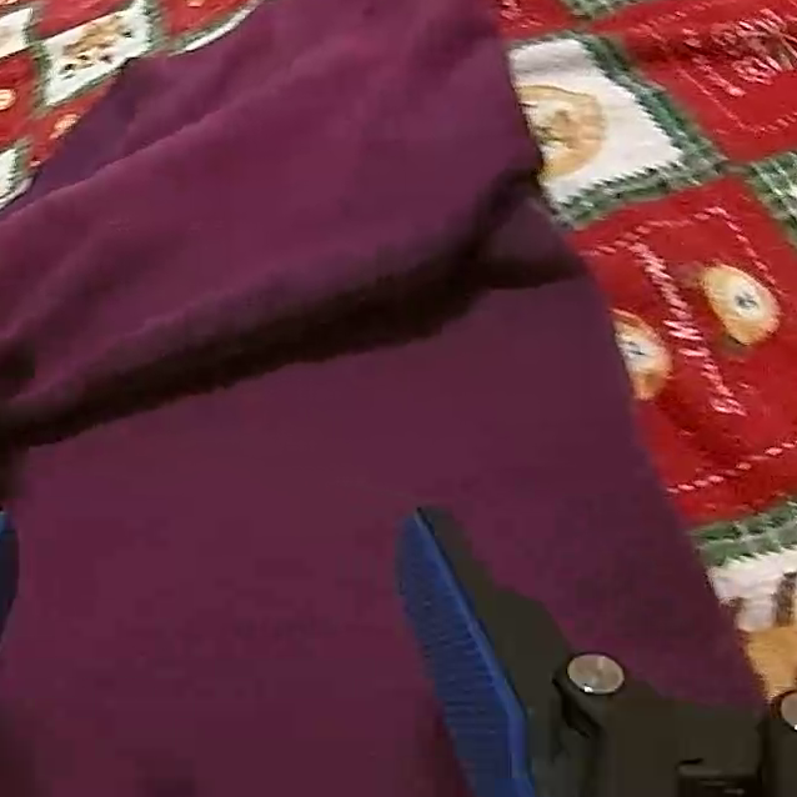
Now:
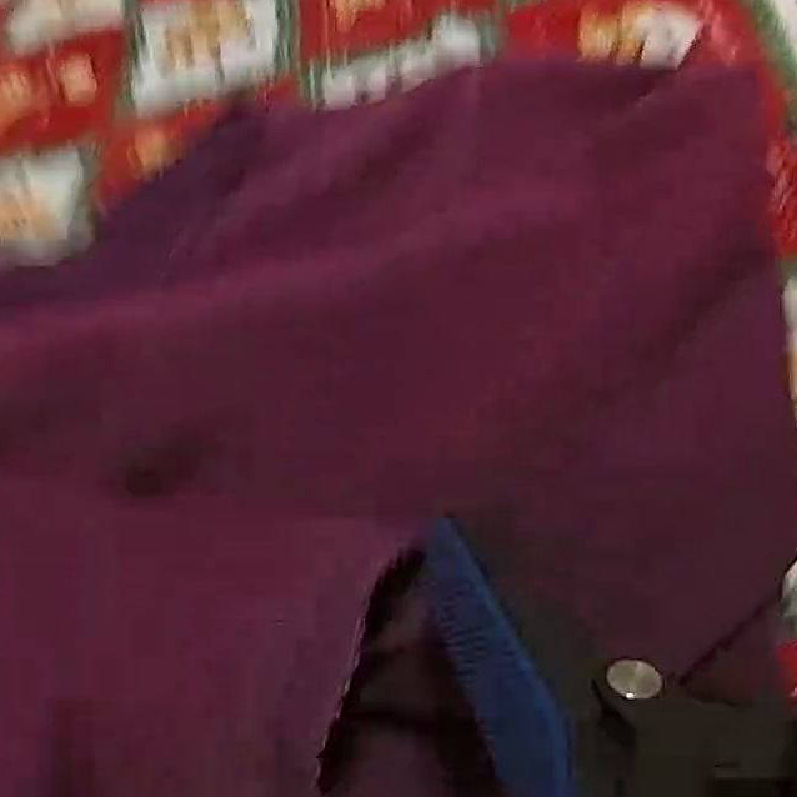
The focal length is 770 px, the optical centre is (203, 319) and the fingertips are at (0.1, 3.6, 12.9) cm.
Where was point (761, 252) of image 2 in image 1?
[481, 30]
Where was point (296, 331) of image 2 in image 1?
[184, 164]
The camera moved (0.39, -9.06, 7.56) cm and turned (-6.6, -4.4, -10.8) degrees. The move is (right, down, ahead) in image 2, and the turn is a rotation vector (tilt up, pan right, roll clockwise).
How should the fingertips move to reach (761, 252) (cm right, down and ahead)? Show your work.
Same point in image 1: (481, 30)
Lens distortion: too large to triangulate
Estimated depth ≈ 14.5 cm
Right of the camera ≈ 13.1 cm
Down from the camera ≈ -1.6 cm
From the fingertips = (right, down, depth) - fingertips = (13.1, -1.6, 14.5) - (0.1, 3.6, 12.9) = (13.0, -5.2, 1.6) cm
Between the fingers? no
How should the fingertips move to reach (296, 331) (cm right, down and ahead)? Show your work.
Same point in image 1: (184, 164)
Lens distortion: small
With the camera's turn undone = (184, 164) rotated by (6.6, 4.4, 10.8) degrees = (282, 74)
Shift in y = 74 - 331 = -257 px
Pixels from centre = 74 - 319 = -245 px
Depth = (focal length × move down - pixels from centre × move ahead) / shift = (770 × (-9.06) - (-245) × 7.56) / (-257) = (-6976.2 - (-1852.2)) / (-257) = -5124 / (-257) = 19.9 cm
Right of the camera = (x - centre x) × depth / focal length = (296 - 203) × 19.9 / 770 = 2.4 cm
Down from the camera = (y - centre y) × depth / focal length = (331 - 319) × 19.9 / 770 = 0.3 cm
From the fingertips = (right, down, depth) - fingertips = (2.4, 0.3, 19.9) - (0.1, 3.6, 12.9) = (2.3, -3.3, 7.0) cm
Between the fingers? no
